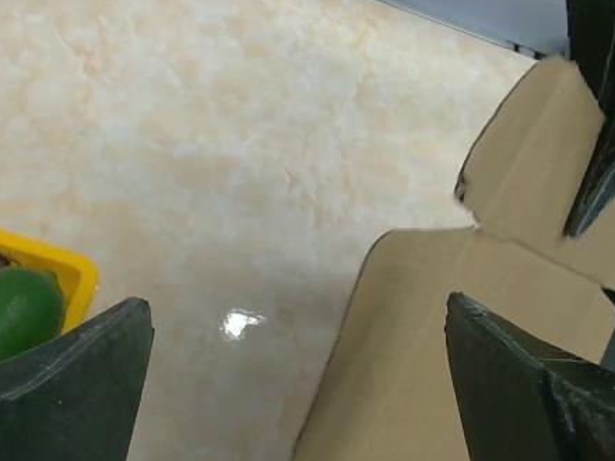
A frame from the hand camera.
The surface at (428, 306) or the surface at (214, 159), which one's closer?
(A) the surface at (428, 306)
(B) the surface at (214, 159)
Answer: A
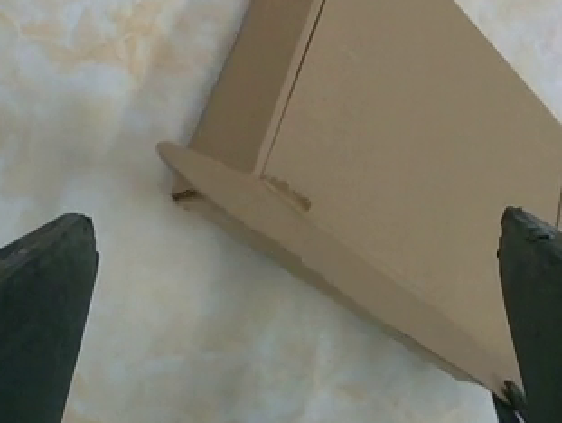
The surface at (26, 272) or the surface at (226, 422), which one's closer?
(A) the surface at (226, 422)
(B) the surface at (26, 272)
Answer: B
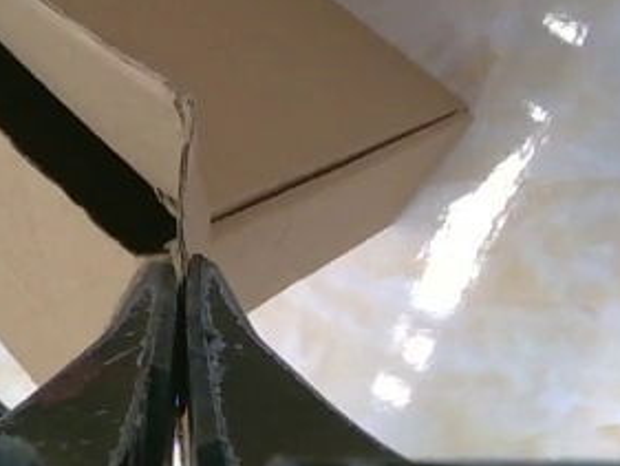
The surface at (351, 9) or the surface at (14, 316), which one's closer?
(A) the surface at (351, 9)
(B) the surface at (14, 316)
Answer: B
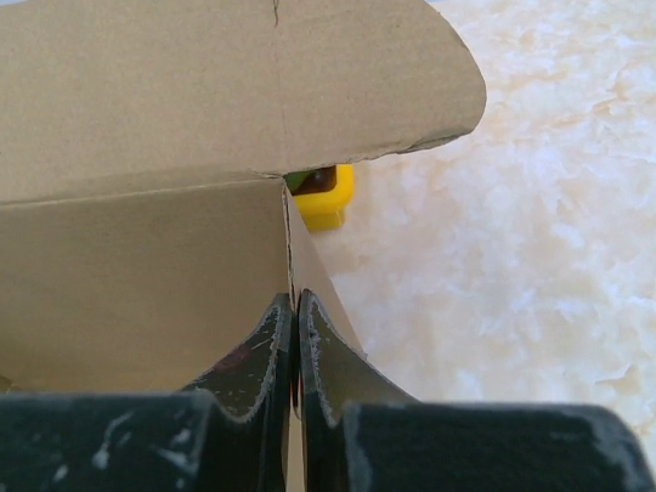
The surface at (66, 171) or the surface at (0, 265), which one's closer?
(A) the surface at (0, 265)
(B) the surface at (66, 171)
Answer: B
